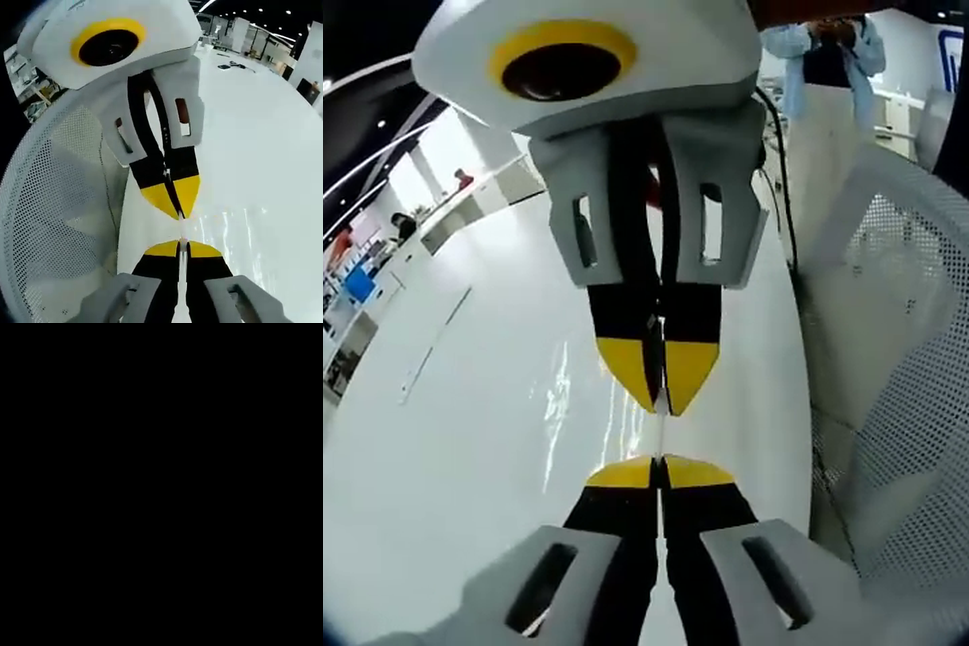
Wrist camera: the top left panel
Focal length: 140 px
**Question:** Next: the spot at pixel (271,199) or the spot at pixel (267,226), which is closer to the camera?
A. the spot at pixel (271,199) B. the spot at pixel (267,226)
**Answer:** B

**Question:** Estimate depth: the spot at pixel (245,161).
A. 153 mm B. 448 mm C. 262 mm D. 767 mm
**Answer:** C

**Question:** Of the spot at pixel (240,89) and the spot at pixel (131,140), which sits deeper in the scene?
A. the spot at pixel (240,89) B. the spot at pixel (131,140)
**Answer:** A

**Question:** Can you tell how far the spot at pixel (125,251) is from the camera?
A. 342 mm B. 89 mm C. 174 mm D. 672 mm
**Answer:** C

**Question:** How far from the spot at pixel (240,89) is the spot at pixel (267,226)?
A. 1091 mm B. 254 mm C. 527 mm
**Answer:** C

**Question:** dist the spot at pixel (131,204) to the spot at pixel (125,251)?
A. 162 mm B. 76 mm C. 746 mm D. 348 mm
**Answer:** B

